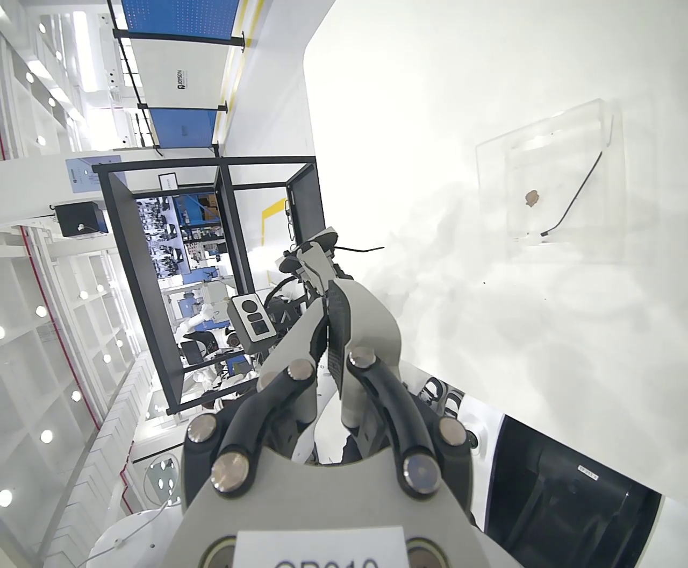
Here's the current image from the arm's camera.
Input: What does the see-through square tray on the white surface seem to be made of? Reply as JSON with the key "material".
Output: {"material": "clear plastic"}
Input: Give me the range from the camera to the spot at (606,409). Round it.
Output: 0.21 m
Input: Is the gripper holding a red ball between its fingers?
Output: No, it isn't.
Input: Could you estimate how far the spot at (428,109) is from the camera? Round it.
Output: 0.31 m
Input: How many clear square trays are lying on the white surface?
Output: There is one clear square tray on the white surface.
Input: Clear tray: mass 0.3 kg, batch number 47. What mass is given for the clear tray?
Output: 0.3 kg
